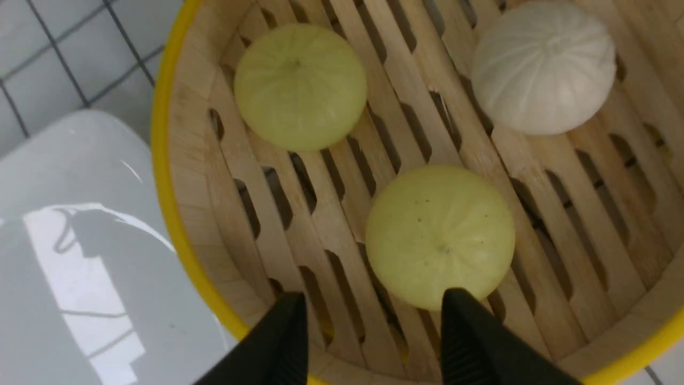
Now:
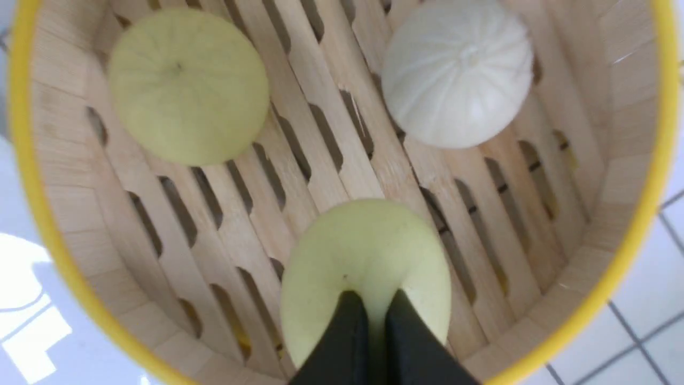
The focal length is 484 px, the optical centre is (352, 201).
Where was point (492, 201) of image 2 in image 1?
[585, 190]
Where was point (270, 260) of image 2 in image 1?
[357, 244]
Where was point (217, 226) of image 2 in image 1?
[310, 211]
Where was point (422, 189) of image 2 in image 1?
[511, 179]
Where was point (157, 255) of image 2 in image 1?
[254, 237]
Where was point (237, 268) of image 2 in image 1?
[326, 251]
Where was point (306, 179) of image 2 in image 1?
[396, 170]
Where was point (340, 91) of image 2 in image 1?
[430, 92]
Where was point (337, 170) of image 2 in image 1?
[426, 161]
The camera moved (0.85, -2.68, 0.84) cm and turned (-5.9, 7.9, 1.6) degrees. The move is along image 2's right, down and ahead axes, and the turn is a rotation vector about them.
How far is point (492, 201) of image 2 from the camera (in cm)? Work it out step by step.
In image 1: (585, 190)
Lens distortion: small
Without the rotation = (585, 190) rotated by (5.9, -7.9, -1.6) degrees = (508, 136)
Parallax in y = 136 - 201 = -65 px
Pixels from centre = 136 - 201 = -65 px
Depth = (focal length * move down - pixels from centre * move ahead) / parallax = (484 * (-2.68) - (-65) * 0.84) / (-65) = (-1297.12 - (-54.6)) / (-65) = -1242.52 / (-65) = 19.1 cm
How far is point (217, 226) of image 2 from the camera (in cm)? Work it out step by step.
In image 1: (310, 211)
Lens distortion: small
Without the rotation = (310, 211) rotated by (5.9, -7.9, -1.6) degrees = (241, 163)
Parallax in y = 163 - 226 = -63 px
Pixels from centre = 163 - 201 = -38 px
Depth = (focal length * move down - pixels from centre * move ahead) / parallax = (484 * (-2.68) - (-38) * 0.84) / (-63) = (-1297.12 - (-31.92)) / (-63) = -1265.2 / (-63) = 20.1 cm
